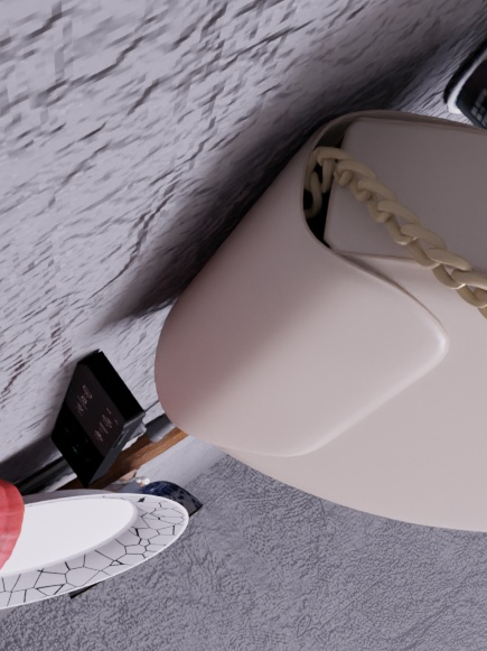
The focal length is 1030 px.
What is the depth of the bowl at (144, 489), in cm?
75.6
